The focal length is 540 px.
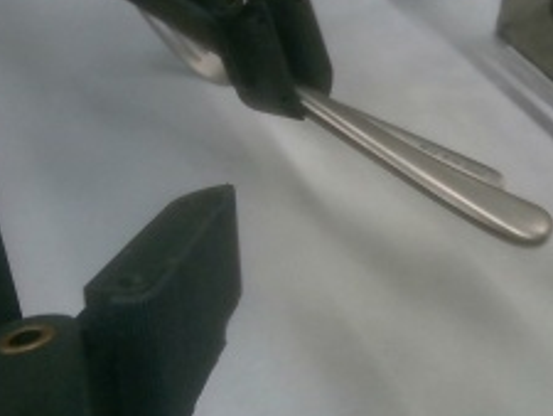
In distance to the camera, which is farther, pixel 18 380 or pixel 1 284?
pixel 1 284

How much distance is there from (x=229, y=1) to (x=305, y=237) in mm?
91

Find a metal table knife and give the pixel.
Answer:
(438, 183)

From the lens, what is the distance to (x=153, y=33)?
289 millimetres

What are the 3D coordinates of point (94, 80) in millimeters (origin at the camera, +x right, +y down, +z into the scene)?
(-86, -62, 274)

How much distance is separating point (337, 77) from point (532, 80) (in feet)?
0.314

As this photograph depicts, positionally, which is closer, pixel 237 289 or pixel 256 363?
pixel 237 289

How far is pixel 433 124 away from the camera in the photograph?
234 millimetres

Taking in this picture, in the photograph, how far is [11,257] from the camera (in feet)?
0.724

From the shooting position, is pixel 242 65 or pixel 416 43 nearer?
pixel 242 65

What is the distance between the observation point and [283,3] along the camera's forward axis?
0.591ft

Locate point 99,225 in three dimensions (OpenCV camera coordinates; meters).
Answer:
(-0.068, 0.006, 0.224)

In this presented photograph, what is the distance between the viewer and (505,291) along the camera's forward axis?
7.32 inches

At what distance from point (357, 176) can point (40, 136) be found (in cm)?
14.2

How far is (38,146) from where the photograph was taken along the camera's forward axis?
0.829ft

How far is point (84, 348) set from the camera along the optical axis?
70mm

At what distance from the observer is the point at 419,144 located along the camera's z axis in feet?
0.586
